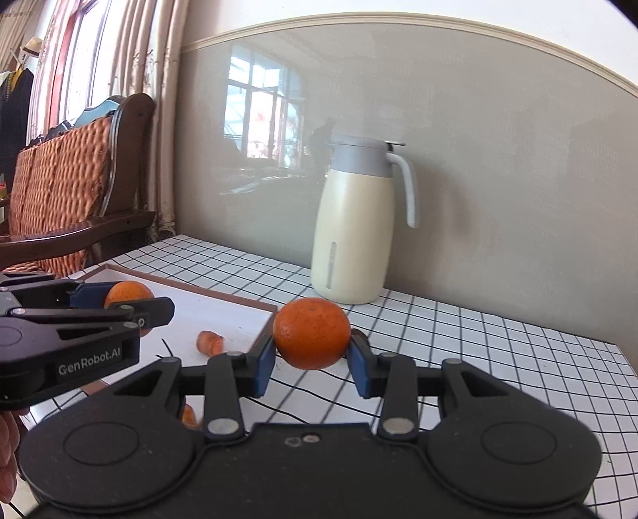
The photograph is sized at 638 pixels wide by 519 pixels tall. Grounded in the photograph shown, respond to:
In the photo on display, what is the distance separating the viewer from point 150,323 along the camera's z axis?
157 millimetres

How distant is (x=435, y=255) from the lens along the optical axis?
1.804 ft

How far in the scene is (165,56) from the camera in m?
0.603

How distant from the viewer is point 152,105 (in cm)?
65.5

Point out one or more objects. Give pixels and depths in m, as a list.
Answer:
- tray (223, 315): 0.407 m
- wooden chair (64, 192): 0.711 m

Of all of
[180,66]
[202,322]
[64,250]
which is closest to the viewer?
[202,322]

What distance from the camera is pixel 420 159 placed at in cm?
50.9

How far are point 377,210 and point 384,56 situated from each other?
33.4 cm

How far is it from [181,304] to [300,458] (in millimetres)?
420

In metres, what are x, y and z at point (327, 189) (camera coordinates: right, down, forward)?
(0.026, -0.133, 0.472)

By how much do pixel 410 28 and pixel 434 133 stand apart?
0.233m

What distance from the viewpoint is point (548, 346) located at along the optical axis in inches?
15.64

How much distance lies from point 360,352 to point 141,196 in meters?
0.850

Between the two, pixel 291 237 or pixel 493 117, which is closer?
pixel 493 117

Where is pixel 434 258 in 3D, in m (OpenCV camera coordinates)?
(0.242, -0.026, 0.553)

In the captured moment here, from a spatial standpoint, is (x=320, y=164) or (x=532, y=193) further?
(x=320, y=164)

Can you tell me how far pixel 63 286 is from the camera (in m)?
0.140

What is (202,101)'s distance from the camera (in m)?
0.663
